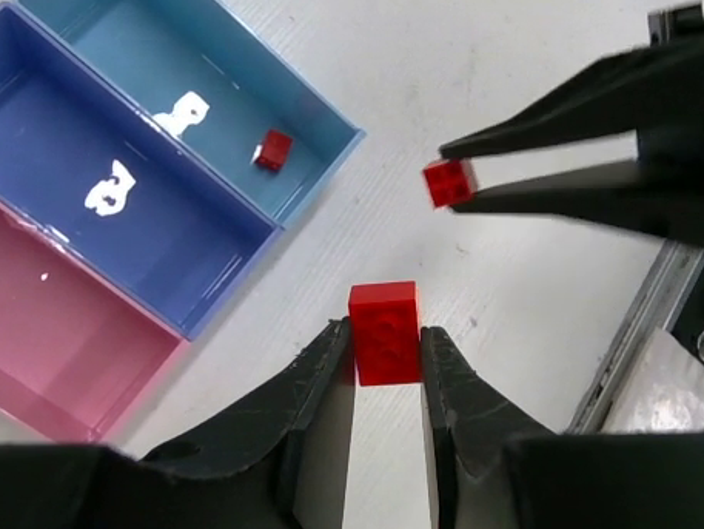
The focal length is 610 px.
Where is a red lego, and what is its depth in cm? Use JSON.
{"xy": [384, 307], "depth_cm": 14.1}
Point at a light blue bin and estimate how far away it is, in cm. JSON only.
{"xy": [124, 6], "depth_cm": 35.8}
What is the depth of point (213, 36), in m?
0.349
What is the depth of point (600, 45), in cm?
51.4
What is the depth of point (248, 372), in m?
0.381
